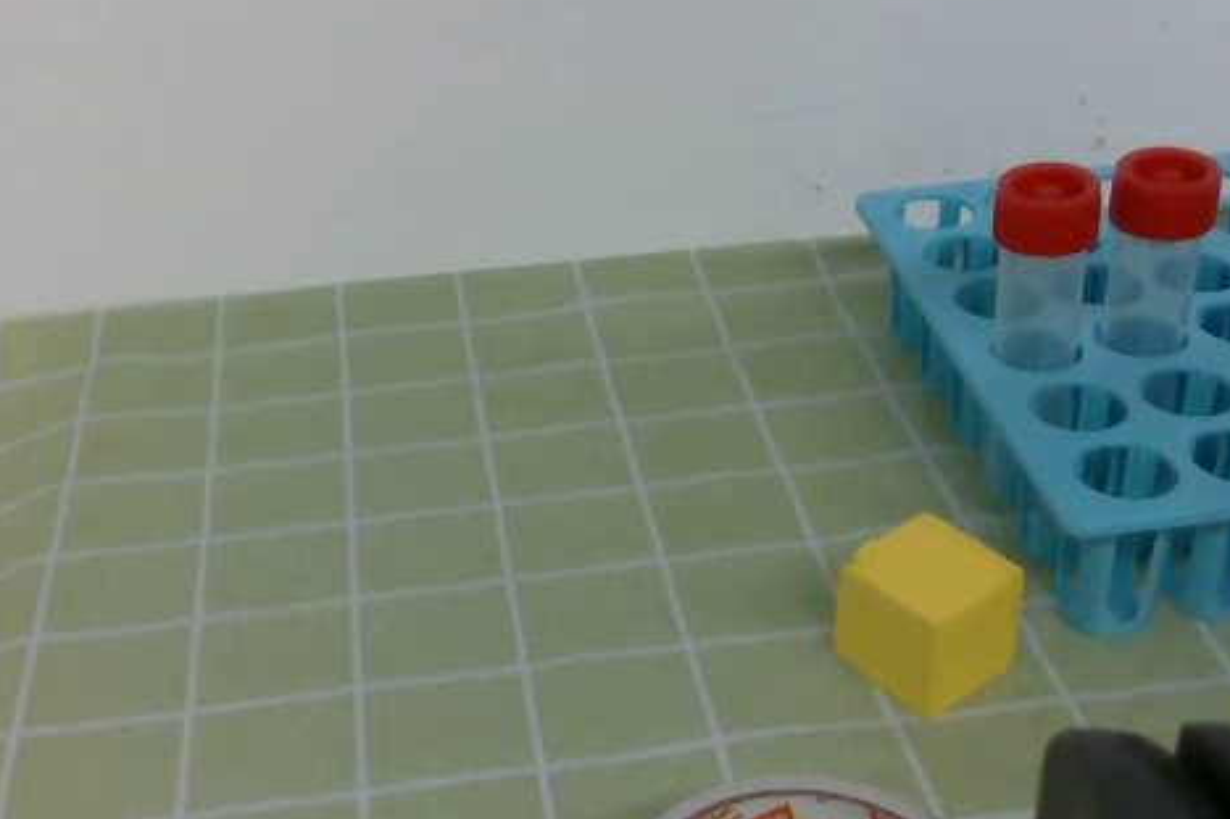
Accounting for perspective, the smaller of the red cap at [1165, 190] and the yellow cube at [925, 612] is the red cap.
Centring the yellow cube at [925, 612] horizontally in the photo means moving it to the left.
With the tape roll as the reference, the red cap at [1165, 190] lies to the right in the picture.
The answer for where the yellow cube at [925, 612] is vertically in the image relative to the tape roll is up.
